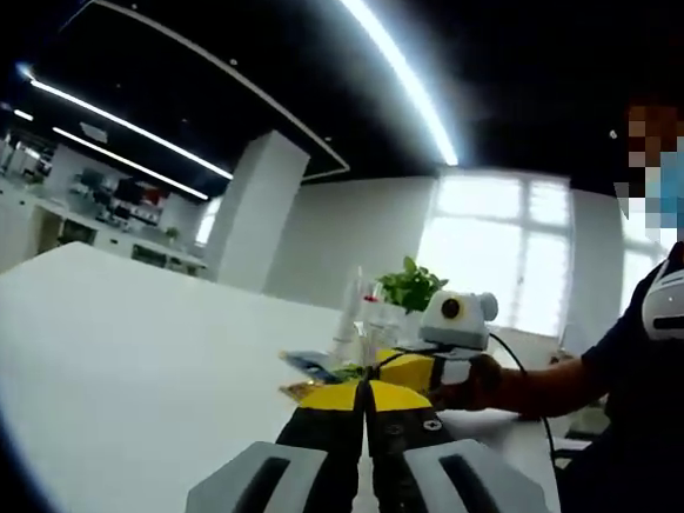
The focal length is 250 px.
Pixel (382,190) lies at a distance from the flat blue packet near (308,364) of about 3.2 metres.
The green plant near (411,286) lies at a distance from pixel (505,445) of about 1.0 metres.
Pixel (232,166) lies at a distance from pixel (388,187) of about 3.0 metres.
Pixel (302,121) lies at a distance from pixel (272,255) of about 1.7 metres.
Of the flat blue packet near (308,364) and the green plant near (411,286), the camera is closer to the flat blue packet.
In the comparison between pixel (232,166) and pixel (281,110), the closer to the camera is pixel (281,110).
